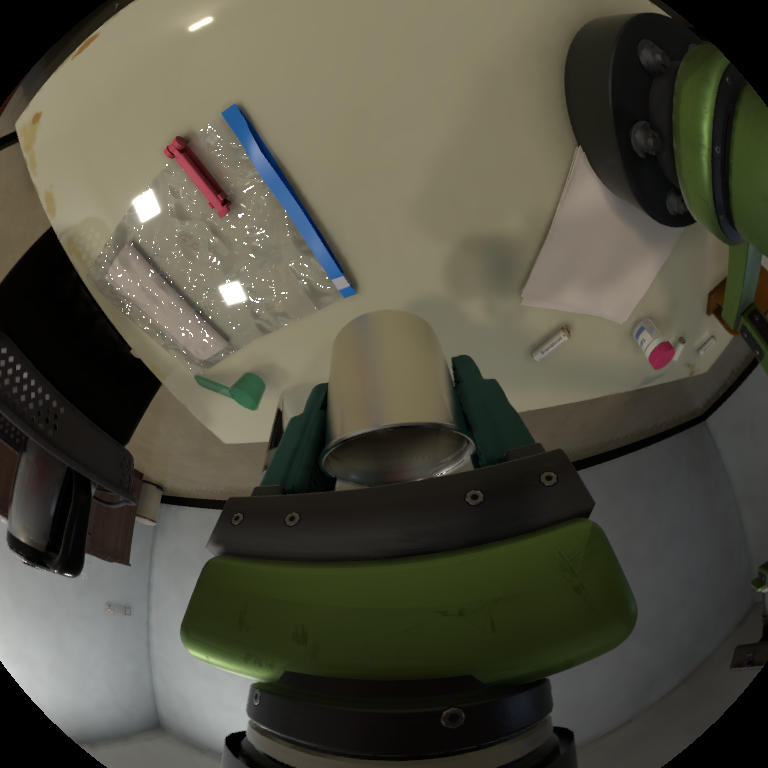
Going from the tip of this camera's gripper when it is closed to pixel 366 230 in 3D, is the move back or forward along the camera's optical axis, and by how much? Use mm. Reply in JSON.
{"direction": "forward", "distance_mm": 23}

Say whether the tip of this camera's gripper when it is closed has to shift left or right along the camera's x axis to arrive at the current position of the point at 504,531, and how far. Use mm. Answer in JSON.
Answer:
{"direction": "right", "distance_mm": 18}

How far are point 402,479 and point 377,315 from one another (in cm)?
8.1

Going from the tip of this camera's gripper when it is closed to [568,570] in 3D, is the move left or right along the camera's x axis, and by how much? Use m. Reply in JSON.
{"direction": "right", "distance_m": 0.026}

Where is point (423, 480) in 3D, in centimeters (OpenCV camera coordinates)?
(0.9, 2.3, 6.5)

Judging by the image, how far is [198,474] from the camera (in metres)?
1.642

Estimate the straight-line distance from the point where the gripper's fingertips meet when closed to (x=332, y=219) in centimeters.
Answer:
12.2

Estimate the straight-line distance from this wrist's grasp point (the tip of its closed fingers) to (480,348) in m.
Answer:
0.160

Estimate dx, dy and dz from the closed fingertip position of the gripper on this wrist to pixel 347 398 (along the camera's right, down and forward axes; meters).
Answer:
(-0.019, 0.001, -0.049)

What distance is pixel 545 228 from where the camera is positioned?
0.568ft

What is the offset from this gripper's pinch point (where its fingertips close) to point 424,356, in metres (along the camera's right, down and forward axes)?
(0.010, -0.015, -0.040)

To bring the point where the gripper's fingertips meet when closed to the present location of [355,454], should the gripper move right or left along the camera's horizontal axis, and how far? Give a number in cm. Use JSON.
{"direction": "left", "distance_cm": 2.0}

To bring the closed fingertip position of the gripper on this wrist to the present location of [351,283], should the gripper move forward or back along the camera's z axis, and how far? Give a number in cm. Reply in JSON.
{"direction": "forward", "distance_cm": 5.6}

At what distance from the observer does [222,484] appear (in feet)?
5.894

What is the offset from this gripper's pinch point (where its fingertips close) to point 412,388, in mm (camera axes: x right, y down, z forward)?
(4, -3, -54)

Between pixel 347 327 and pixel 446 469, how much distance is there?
0.268 feet

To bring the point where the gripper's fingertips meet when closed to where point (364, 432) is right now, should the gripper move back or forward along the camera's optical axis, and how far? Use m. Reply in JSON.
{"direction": "back", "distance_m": 0.065}

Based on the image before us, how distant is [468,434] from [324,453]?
52 millimetres

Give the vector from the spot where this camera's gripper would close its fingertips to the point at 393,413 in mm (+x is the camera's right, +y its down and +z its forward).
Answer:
(-3, 5, -60)

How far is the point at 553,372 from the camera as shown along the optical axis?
0.319 metres
